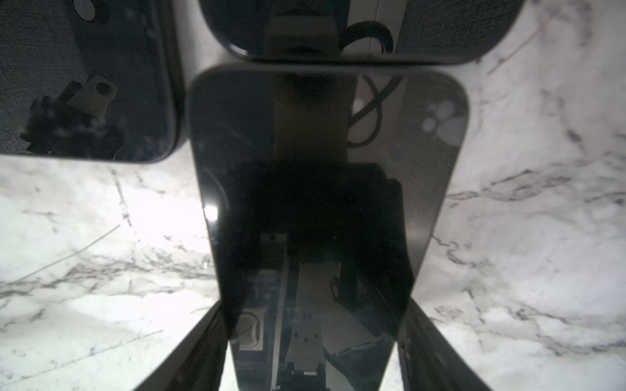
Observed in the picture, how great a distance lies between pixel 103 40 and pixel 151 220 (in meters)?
0.051

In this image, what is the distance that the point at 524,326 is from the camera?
105mm

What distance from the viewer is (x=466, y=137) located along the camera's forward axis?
6.7 centimetres

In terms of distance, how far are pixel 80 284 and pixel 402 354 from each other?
0.133 metres

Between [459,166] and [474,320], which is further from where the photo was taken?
[474,320]

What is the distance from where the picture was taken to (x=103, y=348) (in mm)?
106

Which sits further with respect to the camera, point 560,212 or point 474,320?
point 474,320

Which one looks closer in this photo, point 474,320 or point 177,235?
point 177,235

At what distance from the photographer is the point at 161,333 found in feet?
0.334

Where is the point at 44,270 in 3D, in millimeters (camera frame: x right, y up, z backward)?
(-102, -31, -86)

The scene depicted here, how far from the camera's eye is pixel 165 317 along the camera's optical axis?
0.098m

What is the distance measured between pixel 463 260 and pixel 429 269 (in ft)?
0.044

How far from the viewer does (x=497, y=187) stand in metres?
0.074

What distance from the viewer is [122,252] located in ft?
0.271

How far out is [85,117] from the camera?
5.5 cm

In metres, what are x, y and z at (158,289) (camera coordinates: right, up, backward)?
(-0.060, -0.040, -0.091)

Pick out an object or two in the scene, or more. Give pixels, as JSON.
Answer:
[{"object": "black phone", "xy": [322, 186]}]
